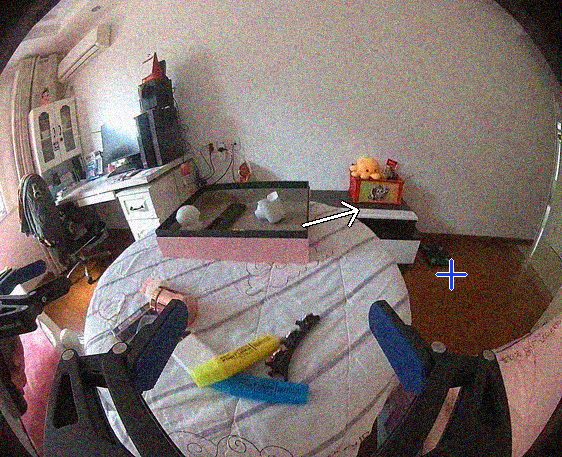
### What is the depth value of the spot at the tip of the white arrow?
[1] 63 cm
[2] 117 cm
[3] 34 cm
2

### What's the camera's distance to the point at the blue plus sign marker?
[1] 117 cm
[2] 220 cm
1

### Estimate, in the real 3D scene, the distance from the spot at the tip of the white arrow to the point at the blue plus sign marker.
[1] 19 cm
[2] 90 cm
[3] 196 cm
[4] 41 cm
2

